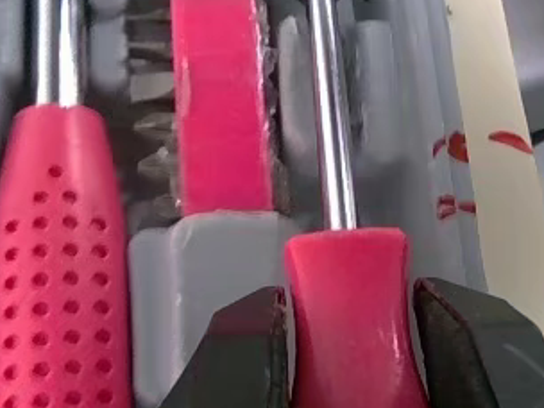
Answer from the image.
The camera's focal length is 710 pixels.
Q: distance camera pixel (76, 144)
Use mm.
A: Approximately 116 millimeters.
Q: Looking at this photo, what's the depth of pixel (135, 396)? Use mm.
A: Approximately 109 millimeters.
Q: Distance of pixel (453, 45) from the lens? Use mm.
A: Approximately 140 millimeters.
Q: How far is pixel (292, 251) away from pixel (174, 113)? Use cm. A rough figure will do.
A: Approximately 4 centimeters.
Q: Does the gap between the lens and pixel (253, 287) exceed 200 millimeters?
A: No.
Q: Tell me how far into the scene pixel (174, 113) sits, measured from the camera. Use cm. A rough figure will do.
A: Approximately 12 centimeters.
